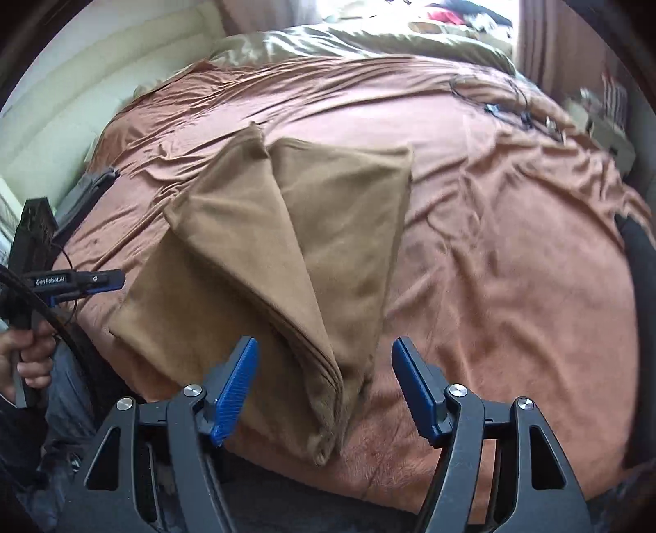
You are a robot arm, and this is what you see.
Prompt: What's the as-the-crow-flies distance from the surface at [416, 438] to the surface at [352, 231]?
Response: Looks like 18.3 cm.

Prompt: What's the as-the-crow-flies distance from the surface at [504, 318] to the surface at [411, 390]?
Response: Looks like 14.0 cm.

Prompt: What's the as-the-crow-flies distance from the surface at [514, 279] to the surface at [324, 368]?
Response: Looks like 18.3 cm.

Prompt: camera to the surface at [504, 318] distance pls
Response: 17.3 cm, roughly.

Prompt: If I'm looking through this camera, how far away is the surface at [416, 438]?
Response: Roughly 13.8 cm.

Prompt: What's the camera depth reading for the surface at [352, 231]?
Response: Around 24.3 cm.

